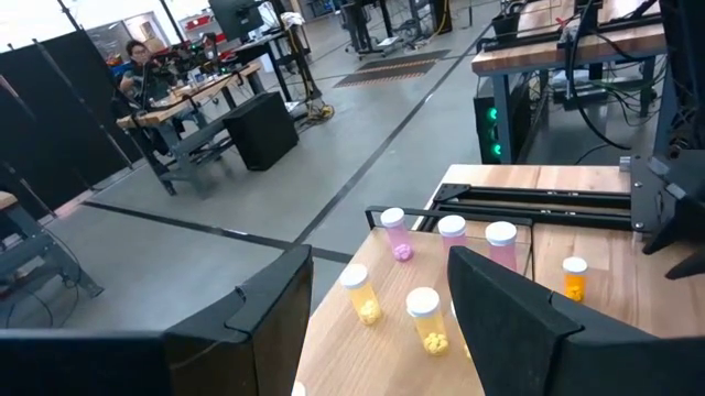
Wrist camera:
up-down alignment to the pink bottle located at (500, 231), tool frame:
Down: 8.2cm
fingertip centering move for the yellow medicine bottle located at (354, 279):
Left: 1.1cm / down: 12.5cm
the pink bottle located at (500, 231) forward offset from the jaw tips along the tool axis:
20.0cm
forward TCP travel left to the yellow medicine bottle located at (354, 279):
18.7cm
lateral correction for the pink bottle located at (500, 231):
Right
